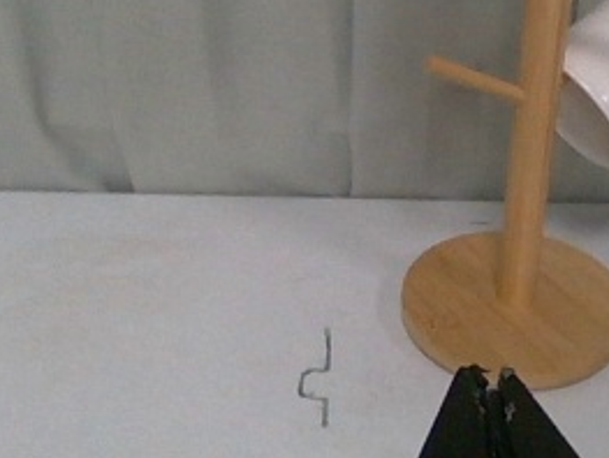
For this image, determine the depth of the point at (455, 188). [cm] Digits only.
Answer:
60.4
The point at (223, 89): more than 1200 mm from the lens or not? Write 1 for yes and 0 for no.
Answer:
0
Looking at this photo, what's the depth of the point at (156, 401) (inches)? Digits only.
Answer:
18.8
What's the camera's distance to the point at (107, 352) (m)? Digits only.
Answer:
0.509
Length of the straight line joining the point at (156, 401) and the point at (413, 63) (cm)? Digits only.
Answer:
23.3
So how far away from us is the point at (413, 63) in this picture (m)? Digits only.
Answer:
0.529
